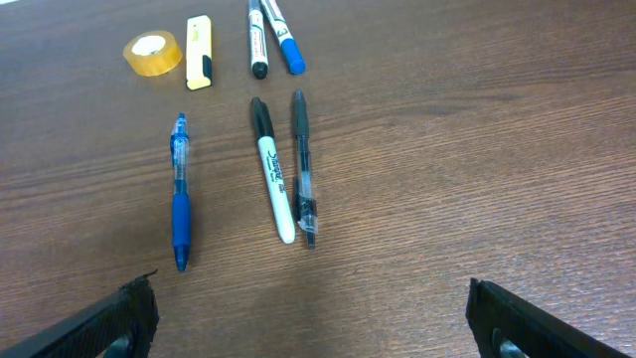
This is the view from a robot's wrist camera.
Question: Sideways bump of the tape roll with the gripper: leading edge is right or left, camera view?
A. right B. left
Answer: B

Question: Tapping the tape roll on its left edge sends it which way, toward the centre or away from the centre of the image?
A. toward the centre B. away from the centre
Answer: A

